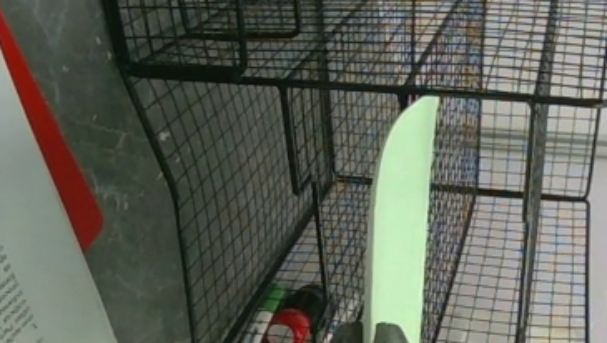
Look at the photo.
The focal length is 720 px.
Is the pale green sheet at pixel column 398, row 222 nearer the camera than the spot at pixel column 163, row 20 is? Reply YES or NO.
YES

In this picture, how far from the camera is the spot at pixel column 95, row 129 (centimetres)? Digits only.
36.7

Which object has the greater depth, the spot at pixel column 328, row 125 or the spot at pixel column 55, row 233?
spot at pixel column 328, row 125

